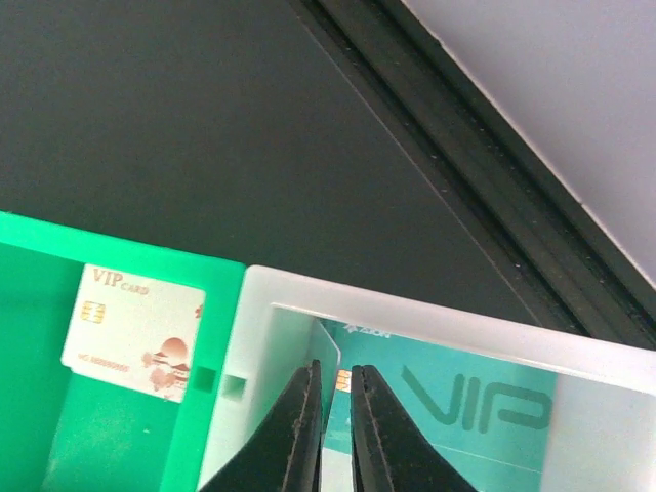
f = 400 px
Distance of the teal credit card at <482, 409> from the gripper fingertips in mm? Approximately 86 mm
Tell me the sideways distance I'd have to cover to line up with the green tray at <76, 433>. Use mm. Left 129 mm
how far ahead along the gripper direction is the green tray at <76, 433>
Use mm. Approximately 66 mm
camera image wise should i go up or down to be aiming at the green tray at <76, 433> Down
